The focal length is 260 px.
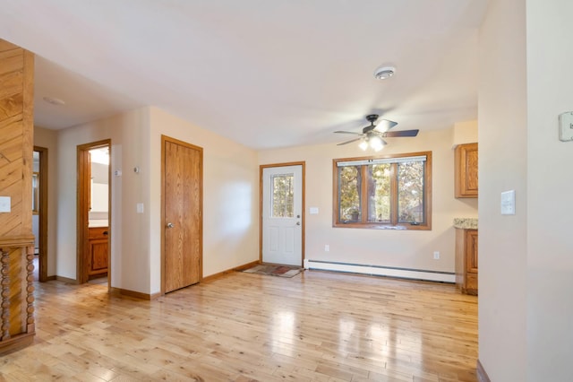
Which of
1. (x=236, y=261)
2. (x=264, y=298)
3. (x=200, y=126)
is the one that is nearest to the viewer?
(x=264, y=298)

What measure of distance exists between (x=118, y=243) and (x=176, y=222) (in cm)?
79

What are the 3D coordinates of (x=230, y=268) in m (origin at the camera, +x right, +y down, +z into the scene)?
(-0.99, 1.37, 4.62)

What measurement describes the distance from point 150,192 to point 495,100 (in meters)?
3.44

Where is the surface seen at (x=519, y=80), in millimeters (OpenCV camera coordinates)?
(1086, -515, 1217)

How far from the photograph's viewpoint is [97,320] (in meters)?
2.65

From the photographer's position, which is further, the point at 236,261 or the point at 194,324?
the point at 236,261

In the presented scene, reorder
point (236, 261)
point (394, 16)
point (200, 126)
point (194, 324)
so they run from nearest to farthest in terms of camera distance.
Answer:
point (394, 16) → point (194, 324) → point (200, 126) → point (236, 261)

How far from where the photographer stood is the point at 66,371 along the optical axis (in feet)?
6.01

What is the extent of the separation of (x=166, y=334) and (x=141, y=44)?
2459 millimetres

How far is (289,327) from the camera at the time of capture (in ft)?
8.14

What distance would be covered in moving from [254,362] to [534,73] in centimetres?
235

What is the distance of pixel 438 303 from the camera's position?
3139 millimetres

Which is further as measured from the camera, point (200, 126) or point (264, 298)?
point (200, 126)

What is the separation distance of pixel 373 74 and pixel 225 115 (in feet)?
6.50

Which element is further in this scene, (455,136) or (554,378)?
(455,136)

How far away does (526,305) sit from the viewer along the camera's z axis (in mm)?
1143

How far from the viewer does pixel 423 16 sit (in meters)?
1.70

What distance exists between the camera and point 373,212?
454cm

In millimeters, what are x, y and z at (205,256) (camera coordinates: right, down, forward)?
(-1268, 1030, 4090)

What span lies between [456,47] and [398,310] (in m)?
2.60

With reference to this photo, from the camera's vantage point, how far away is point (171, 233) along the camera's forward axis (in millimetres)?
3516

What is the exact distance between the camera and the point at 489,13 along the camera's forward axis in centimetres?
161
